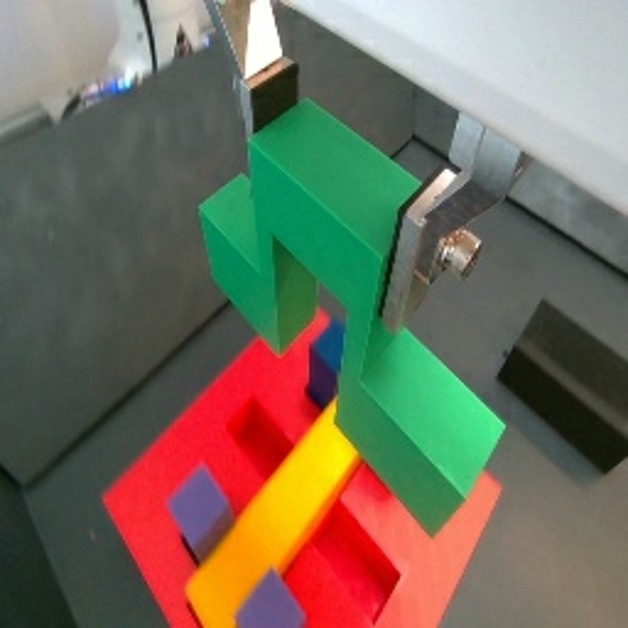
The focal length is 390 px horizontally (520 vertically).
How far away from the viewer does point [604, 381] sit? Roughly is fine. It's 41 centimetres away.
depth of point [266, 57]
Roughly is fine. Its depth is about 14 centimetres.
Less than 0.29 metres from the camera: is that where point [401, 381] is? yes
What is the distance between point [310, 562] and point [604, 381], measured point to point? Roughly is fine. It comes to 35 centimetres.
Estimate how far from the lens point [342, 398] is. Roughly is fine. I'd say 18 centimetres.
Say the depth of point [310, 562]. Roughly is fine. Point [310, 562] sits about 28 centimetres away.
